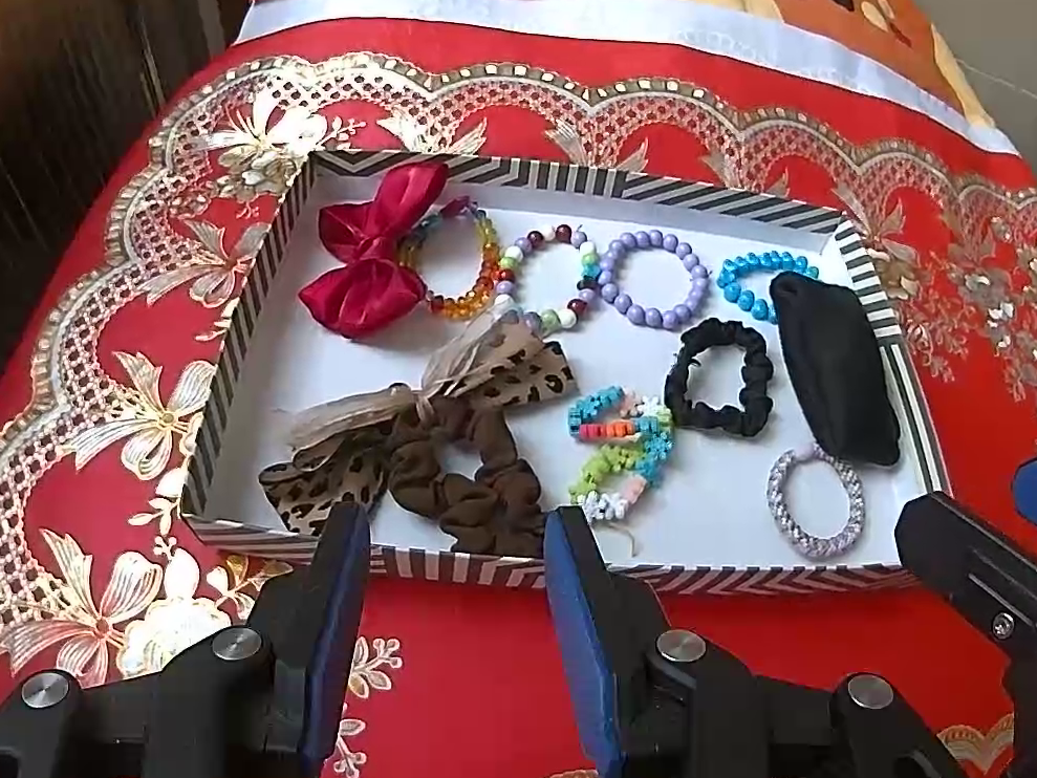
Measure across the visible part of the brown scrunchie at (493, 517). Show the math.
True size ≈ 5.8 cm
Edge pixels: (389, 473), (538, 481)
Size in the image = √((538 − 389)² + (481 − 473)²) = 149 px
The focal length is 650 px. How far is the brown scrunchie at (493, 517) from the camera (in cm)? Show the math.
Distance from the camera = focal length × true size ÷ size in the image = 650 × 5.8 ÷ 149 = 25.3 cm
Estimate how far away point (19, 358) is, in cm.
30.6
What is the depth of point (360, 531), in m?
0.111
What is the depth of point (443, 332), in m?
0.316
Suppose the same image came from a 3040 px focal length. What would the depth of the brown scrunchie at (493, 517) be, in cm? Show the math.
Distance from the camera = focal length × true size ÷ size in the image = 3040 × 5.8 ÷ 149 = 118.3 cm
